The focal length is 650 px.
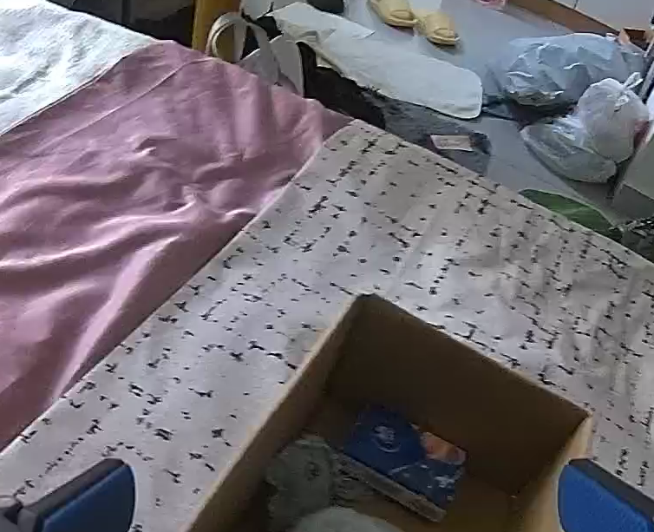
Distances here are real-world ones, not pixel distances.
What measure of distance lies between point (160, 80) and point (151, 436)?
414 mm

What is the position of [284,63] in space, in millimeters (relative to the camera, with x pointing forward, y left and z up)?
(1122, 78, 364)

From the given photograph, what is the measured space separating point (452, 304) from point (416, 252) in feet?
0.201

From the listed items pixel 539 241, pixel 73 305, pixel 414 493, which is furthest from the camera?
pixel 539 241

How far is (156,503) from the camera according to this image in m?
0.331

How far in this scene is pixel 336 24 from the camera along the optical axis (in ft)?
6.071

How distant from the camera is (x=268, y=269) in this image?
19.73 inches

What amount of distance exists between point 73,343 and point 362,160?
32.1 cm

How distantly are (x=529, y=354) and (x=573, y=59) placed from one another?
1311 mm

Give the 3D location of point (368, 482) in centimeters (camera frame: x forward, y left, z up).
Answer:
(35.1, -2.3, -12.2)

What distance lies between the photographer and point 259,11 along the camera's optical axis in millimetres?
1767

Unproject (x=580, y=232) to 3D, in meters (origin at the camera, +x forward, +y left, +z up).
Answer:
(0.598, -0.247, 0.036)

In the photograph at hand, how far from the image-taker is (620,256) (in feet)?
1.929

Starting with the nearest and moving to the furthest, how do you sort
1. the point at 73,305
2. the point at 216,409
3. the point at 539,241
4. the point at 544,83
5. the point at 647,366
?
the point at 216,409 → the point at 73,305 → the point at 647,366 → the point at 539,241 → the point at 544,83

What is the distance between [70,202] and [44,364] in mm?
170

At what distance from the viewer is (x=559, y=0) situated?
234.0 centimetres

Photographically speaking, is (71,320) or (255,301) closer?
(71,320)

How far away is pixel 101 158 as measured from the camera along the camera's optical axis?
21.62 inches

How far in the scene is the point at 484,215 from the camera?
58.7cm

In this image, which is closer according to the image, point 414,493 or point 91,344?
point 414,493

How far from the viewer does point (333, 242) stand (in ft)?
1.758

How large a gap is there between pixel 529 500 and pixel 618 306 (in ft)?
0.878

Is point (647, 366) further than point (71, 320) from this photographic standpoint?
Yes
